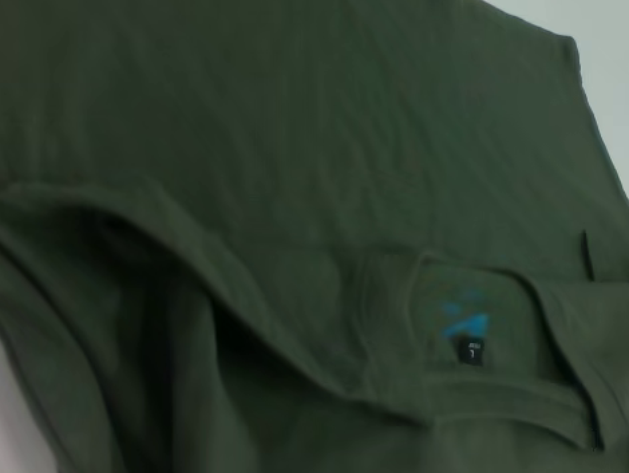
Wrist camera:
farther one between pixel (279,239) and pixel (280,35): pixel (280,35)
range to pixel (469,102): 517 mm
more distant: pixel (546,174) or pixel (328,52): pixel (546,174)
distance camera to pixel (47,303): 252 mm
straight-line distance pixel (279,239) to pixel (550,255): 215 mm
